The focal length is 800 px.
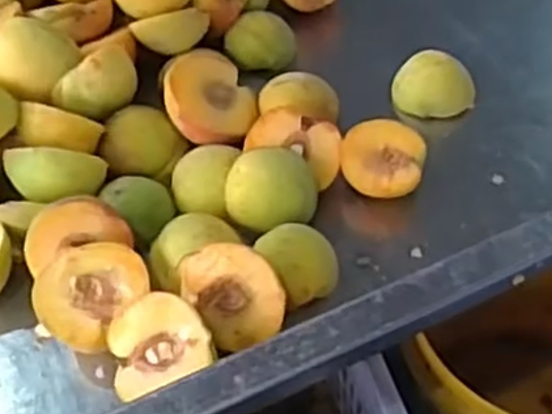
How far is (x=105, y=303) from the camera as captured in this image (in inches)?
18.62

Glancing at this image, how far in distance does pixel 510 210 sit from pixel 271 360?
21.2 centimetres

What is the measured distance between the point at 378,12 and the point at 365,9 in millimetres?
13

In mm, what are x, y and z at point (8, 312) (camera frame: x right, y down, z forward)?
(-168, 67, 519)

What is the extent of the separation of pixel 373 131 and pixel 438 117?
0.070 metres

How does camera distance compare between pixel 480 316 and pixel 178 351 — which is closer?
pixel 178 351

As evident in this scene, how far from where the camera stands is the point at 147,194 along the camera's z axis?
21.24 inches

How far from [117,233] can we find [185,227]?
0.041m

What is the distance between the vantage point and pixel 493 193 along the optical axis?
542 millimetres

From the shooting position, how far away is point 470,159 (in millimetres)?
565

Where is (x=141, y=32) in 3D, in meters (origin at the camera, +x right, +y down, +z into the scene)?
(-0.100, -0.131, 0.613)

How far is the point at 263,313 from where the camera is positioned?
46.5cm

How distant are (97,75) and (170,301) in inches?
7.71

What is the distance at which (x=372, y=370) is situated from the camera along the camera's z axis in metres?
0.604

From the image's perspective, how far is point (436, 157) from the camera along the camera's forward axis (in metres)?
0.568

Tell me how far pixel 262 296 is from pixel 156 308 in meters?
0.060

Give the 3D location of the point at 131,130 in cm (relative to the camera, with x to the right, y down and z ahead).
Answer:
(-9.9, -5.3, 56.5)

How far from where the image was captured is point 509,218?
52.3 centimetres

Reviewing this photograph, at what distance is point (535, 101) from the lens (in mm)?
599
